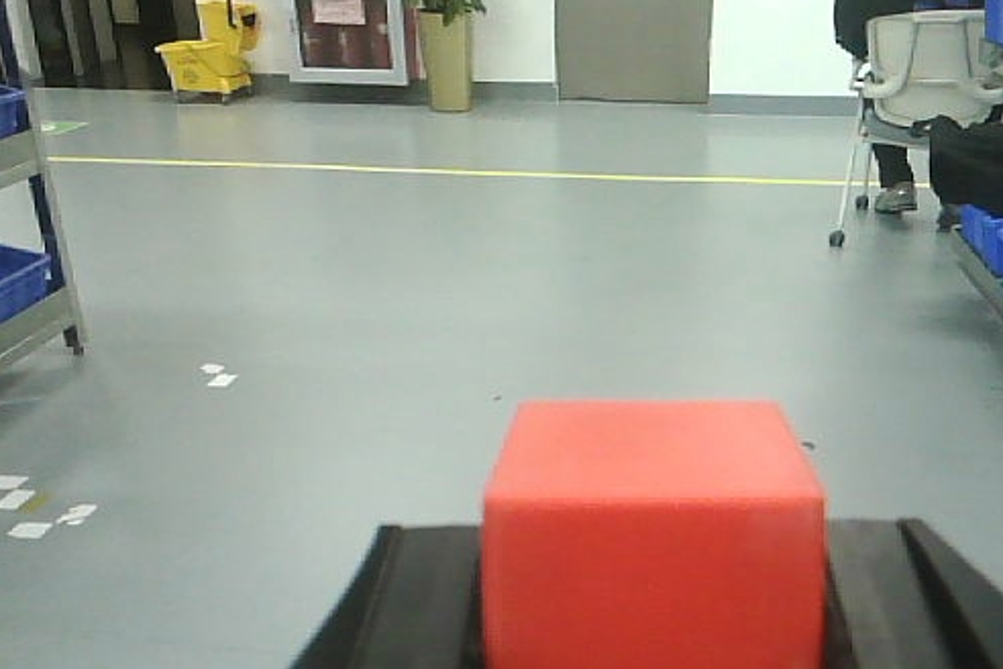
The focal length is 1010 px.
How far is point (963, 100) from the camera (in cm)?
314.0
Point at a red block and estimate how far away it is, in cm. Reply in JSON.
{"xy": [655, 539], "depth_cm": 9.3}
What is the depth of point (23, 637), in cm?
157.8
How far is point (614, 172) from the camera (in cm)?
424.5
